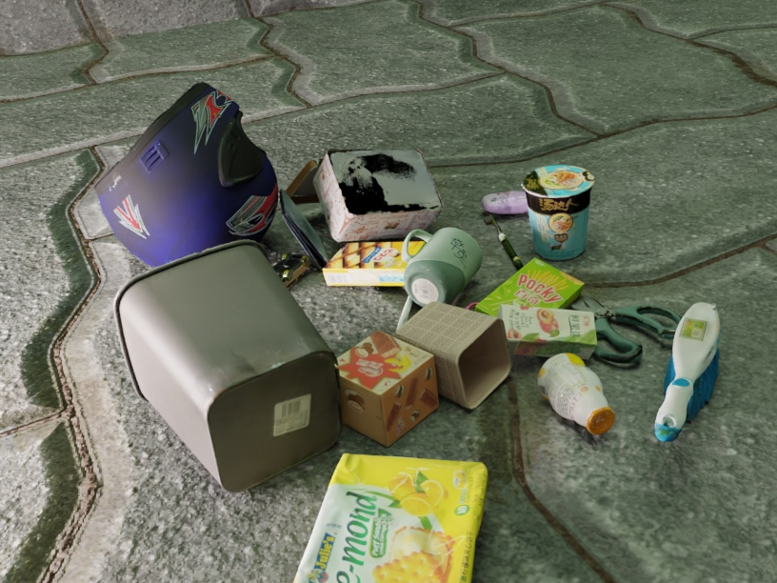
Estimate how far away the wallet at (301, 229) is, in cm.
137.1
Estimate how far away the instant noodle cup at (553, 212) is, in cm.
133.3
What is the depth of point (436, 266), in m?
1.210
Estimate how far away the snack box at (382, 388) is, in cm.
102.9
